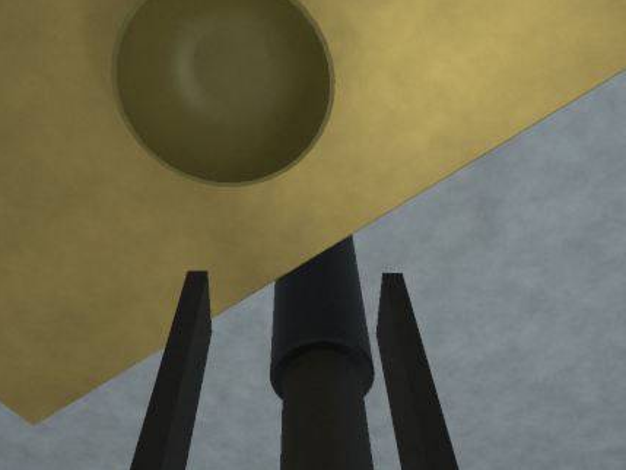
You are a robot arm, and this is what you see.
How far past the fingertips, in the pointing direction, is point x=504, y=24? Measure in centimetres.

27.2 cm.

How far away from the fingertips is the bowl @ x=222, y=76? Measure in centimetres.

27.4 cm.

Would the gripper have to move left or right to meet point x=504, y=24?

Right.

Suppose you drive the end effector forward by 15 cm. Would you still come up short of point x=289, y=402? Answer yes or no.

Yes.

